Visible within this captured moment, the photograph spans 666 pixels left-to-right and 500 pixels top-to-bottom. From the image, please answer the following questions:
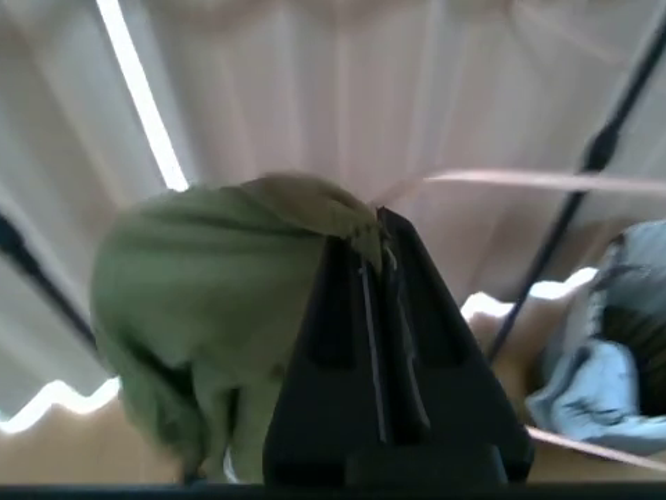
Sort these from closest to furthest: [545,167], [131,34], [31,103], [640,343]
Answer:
[131,34]
[31,103]
[545,167]
[640,343]

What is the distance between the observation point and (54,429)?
1193 millimetres

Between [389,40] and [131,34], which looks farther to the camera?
[389,40]

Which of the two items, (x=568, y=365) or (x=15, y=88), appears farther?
(x=568, y=365)

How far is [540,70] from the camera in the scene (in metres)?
0.727

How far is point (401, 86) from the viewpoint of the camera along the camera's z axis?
67.8 cm

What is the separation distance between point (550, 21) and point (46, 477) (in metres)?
1.437

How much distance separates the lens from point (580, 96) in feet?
2.607

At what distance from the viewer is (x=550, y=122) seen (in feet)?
2.697

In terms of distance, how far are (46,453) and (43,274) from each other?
0.862 metres

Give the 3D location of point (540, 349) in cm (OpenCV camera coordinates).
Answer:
(57.8, 27.8, 127.7)

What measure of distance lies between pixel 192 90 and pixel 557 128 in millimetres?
643

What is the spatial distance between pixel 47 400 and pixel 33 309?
0.469 meters

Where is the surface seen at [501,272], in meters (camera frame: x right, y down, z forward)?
(0.441, 0.059, 1.205)

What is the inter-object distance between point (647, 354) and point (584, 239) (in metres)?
0.362

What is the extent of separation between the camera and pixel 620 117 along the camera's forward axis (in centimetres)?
54.4

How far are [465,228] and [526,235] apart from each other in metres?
0.173

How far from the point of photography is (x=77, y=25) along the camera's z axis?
505 mm

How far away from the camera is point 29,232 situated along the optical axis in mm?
692

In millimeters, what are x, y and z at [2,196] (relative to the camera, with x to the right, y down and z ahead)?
(-461, -75, 632)

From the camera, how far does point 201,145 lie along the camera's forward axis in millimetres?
672

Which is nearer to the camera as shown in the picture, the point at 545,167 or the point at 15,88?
the point at 15,88

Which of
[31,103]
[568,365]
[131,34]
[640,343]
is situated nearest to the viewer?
[131,34]
